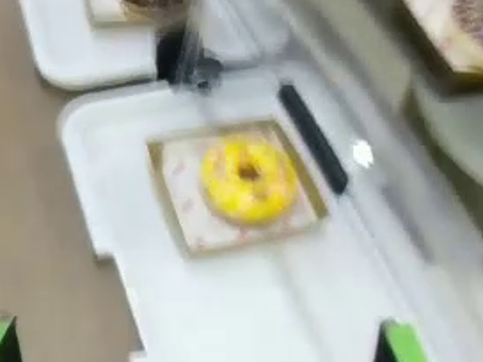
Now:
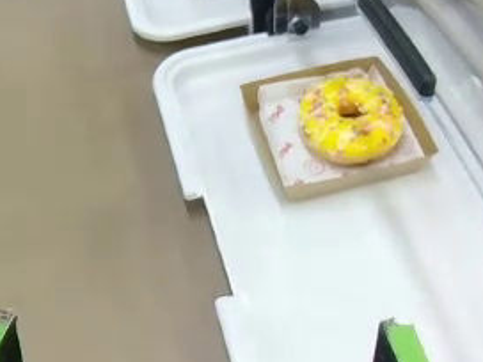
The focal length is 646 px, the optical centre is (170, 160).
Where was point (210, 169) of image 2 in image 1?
[117, 223]
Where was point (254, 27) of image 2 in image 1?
[158, 78]
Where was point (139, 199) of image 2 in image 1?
[48, 251]
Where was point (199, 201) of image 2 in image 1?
[109, 257]
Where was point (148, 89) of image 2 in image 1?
[54, 136]
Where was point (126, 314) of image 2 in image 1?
out of view
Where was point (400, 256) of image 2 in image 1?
[295, 313]
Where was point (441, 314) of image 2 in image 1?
out of view
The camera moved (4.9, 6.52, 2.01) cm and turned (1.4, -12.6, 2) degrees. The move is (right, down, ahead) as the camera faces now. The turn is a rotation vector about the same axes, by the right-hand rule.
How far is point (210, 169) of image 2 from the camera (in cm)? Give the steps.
Match in image 1: (117, 223)
Lens distortion: small
With the camera's turn undone = (117, 223) rotated by (-1.4, 12.6, -2) degrees = (262, 239)
Parallax in y = 239 − 169 = 70 px
Pixels from centre = 239 − 160 = 79 px
Depth = (focal length × move down − pixels from centre × move ahead) ÷ parallax = (646 × 6.52 − 79 × 2.01) ÷ 70 = (4211.92 − 158.79) ÷ 70 = 4053.13 ÷ 70 = 57.9 cm
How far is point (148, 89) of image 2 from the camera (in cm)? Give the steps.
Match in image 1: (54, 136)
Lens distortion: small
With the camera's turn undone = (54, 136) rotated by (-1.4, 12.6, -2) degrees = (197, 154)
Parallax in y = 154 − 89 = 65 px
Pixels from centre = 154 − 160 = -6 px
Depth = (focal length × move down − pixels from centre × move ahead) ÷ parallax = (646 × 6.52 − (-6) × 2.01) ÷ 65 = (4211.92 − (-12.06)) ÷ 65 = 4223.98 ÷ 65 = 65.0 cm
